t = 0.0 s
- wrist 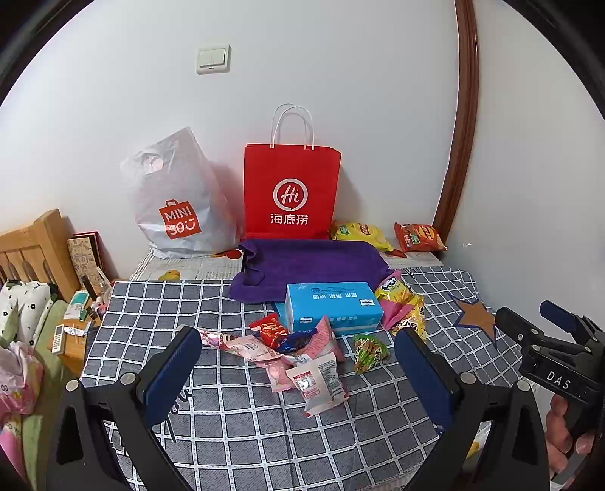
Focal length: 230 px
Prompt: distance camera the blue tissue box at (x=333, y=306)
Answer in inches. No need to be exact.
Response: around 14 in

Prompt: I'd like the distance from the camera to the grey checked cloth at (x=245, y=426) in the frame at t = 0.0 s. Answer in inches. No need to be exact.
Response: around 9 in

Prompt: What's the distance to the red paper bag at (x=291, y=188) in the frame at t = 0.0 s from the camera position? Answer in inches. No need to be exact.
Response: around 21 in

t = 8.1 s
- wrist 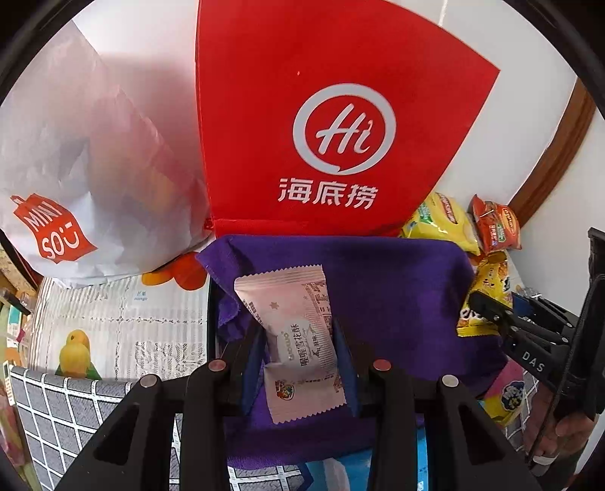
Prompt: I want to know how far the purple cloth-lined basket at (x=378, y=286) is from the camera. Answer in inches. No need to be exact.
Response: around 10 in

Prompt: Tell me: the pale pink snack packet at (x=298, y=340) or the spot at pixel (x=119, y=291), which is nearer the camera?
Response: the pale pink snack packet at (x=298, y=340)

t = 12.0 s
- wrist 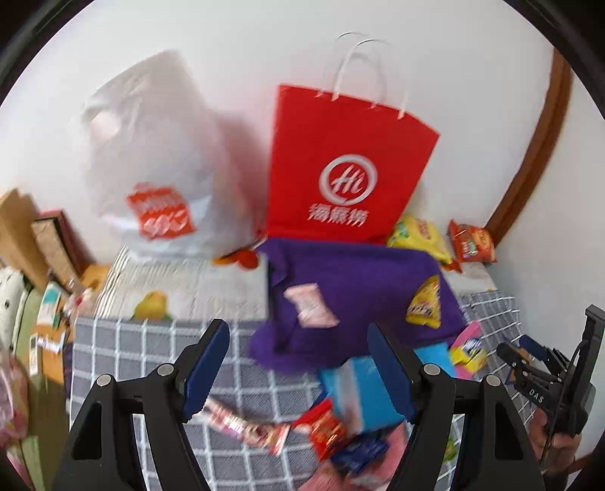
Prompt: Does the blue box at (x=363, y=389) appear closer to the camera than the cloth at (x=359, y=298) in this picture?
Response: yes

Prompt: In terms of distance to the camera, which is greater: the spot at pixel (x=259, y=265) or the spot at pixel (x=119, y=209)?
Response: the spot at pixel (x=259, y=265)

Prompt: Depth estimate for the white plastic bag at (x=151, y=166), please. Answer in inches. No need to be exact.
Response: around 8 in

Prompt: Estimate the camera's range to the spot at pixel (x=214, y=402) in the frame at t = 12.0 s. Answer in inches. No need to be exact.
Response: around 8 in

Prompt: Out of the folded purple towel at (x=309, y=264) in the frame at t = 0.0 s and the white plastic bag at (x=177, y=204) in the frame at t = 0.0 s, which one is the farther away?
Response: the folded purple towel

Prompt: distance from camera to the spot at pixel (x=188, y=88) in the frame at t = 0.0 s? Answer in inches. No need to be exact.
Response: around 17 in

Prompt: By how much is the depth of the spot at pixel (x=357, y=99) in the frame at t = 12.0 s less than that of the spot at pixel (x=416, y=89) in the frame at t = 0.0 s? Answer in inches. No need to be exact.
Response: 7 in

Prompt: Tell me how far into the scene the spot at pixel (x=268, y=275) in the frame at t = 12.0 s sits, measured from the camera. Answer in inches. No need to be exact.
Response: around 13 in

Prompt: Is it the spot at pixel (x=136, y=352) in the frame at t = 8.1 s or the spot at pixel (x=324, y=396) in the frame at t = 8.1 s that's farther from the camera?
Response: the spot at pixel (x=136, y=352) in the frame at t = 8.1 s

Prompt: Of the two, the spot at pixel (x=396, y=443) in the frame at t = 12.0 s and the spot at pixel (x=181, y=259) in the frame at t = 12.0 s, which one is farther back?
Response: the spot at pixel (x=181, y=259) in the frame at t = 12.0 s

